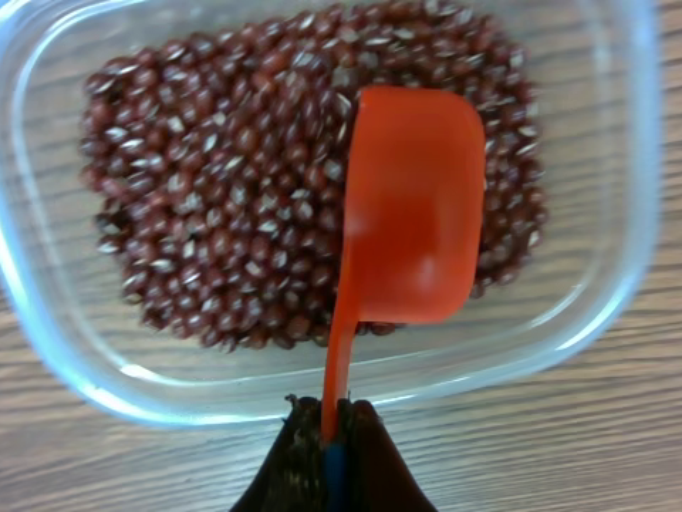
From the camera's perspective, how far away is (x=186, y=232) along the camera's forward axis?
0.135 metres

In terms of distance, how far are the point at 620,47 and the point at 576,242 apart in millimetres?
75

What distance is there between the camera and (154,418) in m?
0.206

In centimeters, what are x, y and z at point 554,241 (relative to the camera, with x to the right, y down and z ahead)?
(8.8, -0.6, 18.7)

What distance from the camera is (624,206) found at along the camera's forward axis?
0.603 ft

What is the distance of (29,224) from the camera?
182 mm

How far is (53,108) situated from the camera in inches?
6.73

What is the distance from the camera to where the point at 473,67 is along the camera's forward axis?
0.138 m

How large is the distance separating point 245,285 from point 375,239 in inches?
1.90

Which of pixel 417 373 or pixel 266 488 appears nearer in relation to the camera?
pixel 266 488

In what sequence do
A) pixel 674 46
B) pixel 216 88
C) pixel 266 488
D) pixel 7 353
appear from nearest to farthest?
pixel 266 488, pixel 216 88, pixel 674 46, pixel 7 353

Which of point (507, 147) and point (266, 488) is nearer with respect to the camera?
point (266, 488)

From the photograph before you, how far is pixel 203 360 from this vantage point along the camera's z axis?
19.9cm

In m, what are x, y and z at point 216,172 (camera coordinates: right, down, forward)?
(-0.036, -0.024, 0.133)

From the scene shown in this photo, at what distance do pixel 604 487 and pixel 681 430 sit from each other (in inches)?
1.75

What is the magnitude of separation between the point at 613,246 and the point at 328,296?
0.415 ft

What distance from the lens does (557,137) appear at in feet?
0.578

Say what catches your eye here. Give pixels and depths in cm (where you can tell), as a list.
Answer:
- dark red-brown beans (222,214): 13.4 cm
- clear plastic tub (108,342)
- orange scoop (414,214): 10.6 cm
